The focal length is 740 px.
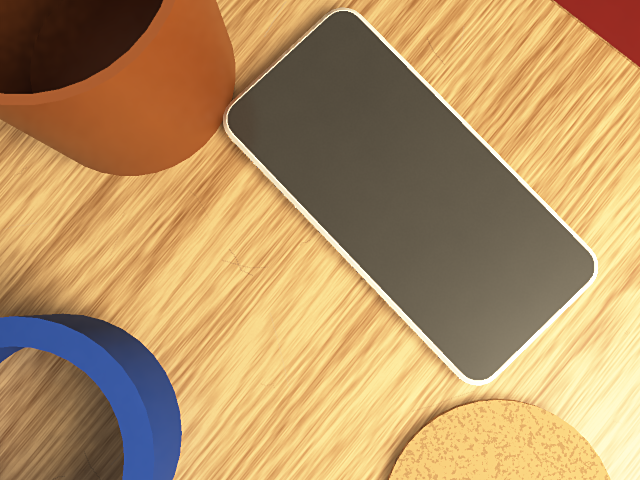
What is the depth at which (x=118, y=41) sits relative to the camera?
0.992 feet

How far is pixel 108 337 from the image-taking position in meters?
0.27

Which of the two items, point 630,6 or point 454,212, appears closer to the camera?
point 454,212

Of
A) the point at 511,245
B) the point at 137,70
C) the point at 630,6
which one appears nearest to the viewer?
the point at 137,70

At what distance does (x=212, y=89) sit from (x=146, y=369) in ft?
0.35

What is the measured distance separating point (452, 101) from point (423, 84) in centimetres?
1.6

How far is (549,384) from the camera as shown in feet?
0.97

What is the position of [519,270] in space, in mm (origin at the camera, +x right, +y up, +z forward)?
(78, -12, 290)

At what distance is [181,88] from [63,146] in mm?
47

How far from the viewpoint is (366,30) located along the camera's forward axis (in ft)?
0.98

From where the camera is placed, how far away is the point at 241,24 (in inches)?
12.08

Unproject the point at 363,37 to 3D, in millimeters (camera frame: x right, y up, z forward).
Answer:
(18, 82, 298)

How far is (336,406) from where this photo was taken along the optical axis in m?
0.29

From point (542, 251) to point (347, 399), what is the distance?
97 mm

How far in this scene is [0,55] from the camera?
0.897 feet

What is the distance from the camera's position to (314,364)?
295mm

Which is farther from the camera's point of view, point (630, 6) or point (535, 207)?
point (630, 6)
